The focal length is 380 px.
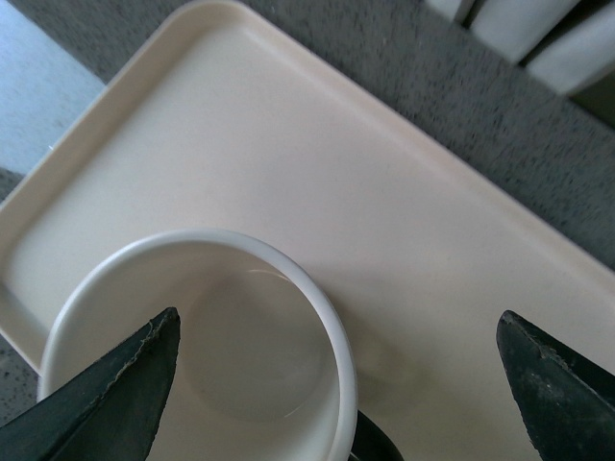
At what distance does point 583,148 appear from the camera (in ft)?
0.737

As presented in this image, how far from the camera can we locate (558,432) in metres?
0.079

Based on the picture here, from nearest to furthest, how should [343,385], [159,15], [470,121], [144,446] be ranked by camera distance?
[144,446] → [343,385] → [470,121] → [159,15]

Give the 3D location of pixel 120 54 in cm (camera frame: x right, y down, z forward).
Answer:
(-13.0, -12.5, 26.3)

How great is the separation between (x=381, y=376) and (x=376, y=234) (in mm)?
78

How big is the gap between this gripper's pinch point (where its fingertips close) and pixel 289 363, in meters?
0.120

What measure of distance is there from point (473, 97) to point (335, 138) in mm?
89

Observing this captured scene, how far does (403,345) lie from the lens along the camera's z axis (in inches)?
8.16

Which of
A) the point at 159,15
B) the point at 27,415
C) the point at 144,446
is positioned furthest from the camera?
the point at 159,15

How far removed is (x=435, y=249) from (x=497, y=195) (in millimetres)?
48

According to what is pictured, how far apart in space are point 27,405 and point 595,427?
0.867 feet

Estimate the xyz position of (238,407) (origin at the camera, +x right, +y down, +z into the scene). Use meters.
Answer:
(-0.037, 0.092, 0.204)

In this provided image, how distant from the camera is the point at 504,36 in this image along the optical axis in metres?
0.203

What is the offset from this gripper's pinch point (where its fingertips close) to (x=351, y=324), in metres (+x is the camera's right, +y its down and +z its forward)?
(0.016, 0.027, 0.111)

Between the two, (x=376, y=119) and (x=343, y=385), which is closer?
(x=343, y=385)

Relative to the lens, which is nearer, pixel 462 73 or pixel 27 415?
pixel 27 415

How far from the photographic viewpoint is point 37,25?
0.896ft

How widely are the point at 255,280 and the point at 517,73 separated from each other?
0.198m

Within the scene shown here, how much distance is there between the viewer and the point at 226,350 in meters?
0.211

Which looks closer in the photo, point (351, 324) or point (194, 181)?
point (351, 324)

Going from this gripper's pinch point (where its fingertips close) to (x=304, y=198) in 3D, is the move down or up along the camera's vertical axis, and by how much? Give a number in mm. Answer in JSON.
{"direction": "up", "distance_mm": 44}

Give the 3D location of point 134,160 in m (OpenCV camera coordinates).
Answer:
(-0.110, -0.047, 0.241)

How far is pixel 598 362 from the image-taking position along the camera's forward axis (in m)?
0.197

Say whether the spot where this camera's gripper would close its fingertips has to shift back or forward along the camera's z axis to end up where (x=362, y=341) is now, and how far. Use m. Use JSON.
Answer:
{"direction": "forward", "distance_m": 0.109}

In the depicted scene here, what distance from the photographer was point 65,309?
0.128 meters

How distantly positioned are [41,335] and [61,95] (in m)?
0.158

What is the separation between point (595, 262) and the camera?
0.207 meters
